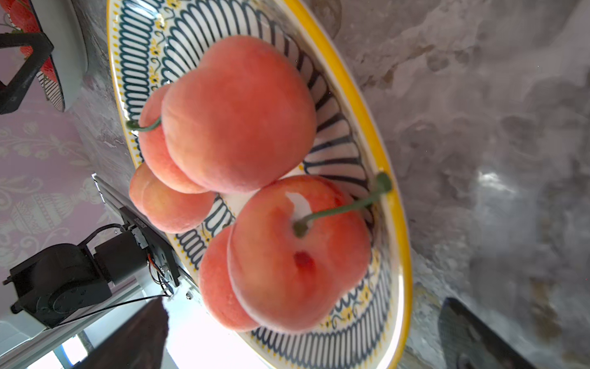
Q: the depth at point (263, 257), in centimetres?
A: 9.1 cm.
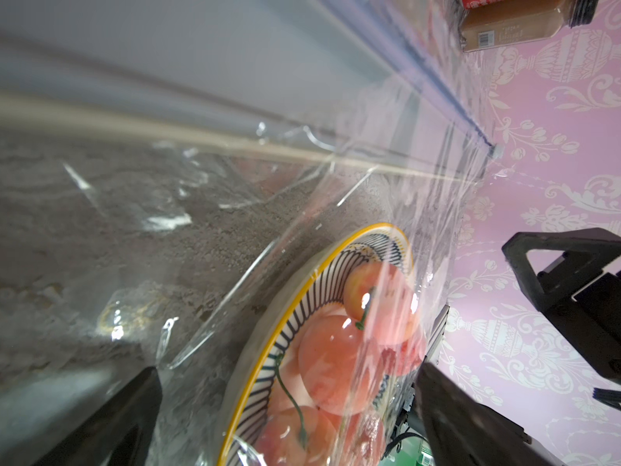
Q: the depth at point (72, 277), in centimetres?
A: 7.1 cm.
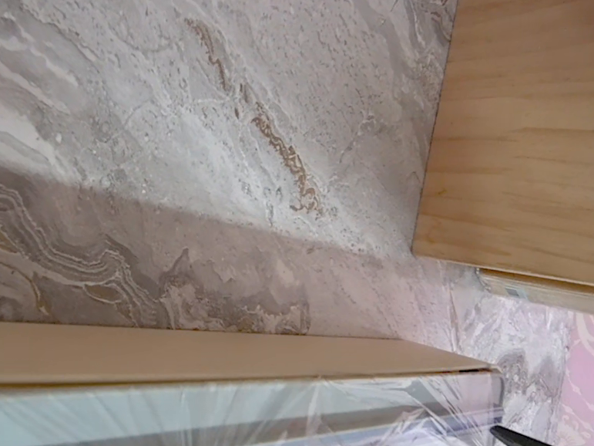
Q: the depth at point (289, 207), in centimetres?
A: 27.0 cm.
